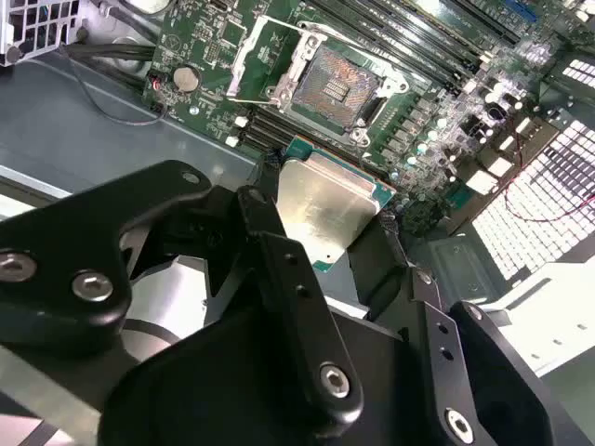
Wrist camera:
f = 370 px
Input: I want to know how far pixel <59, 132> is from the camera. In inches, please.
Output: It's 9.5in away.
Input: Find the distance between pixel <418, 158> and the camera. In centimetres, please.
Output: Close to 33.9cm.
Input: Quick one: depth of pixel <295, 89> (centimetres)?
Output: 30.5cm from the camera.
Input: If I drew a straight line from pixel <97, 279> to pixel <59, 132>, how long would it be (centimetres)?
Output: approx 22.5cm
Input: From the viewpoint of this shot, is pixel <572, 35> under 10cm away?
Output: No.
